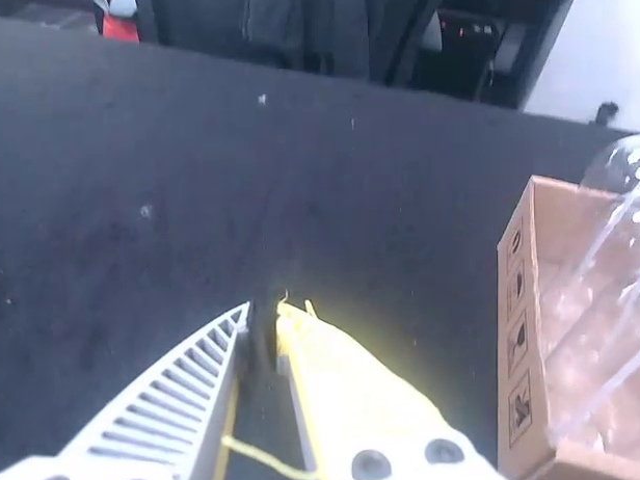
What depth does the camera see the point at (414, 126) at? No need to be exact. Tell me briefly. From the viewpoint of this photo, the point at (414, 126) is 43 centimeters away.
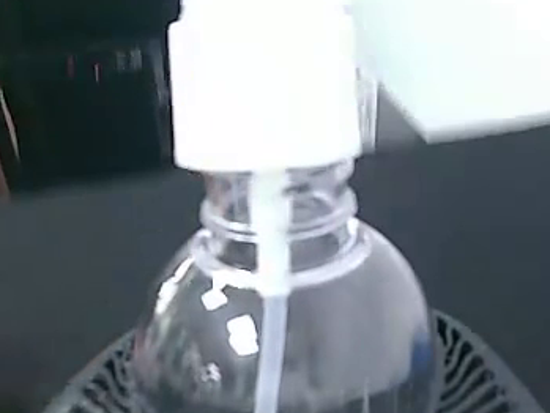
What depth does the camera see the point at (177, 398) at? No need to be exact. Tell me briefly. From the viewpoint of this photo, the point at (177, 398) is 10 centimeters away.
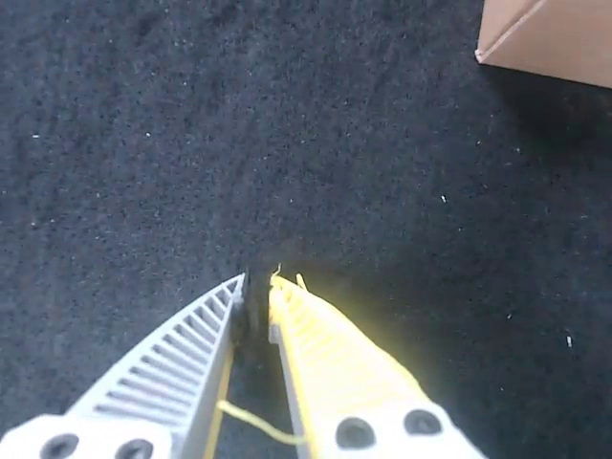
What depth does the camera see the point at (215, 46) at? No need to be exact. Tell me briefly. From the viewpoint of this photo, the point at (215, 46) is 16 centimeters away.
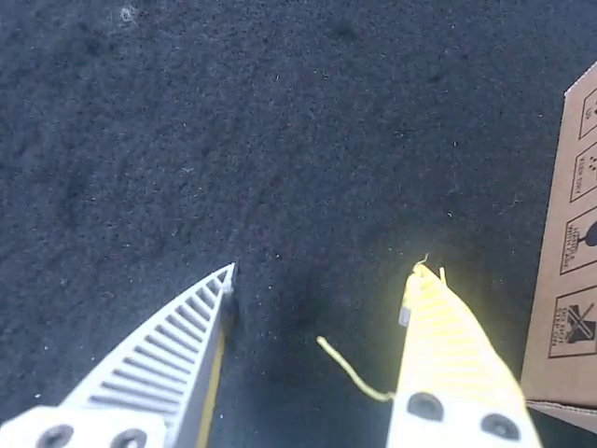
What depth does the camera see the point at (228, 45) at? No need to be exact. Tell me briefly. From the viewpoint of this photo, the point at (228, 45) is 24 centimeters away.
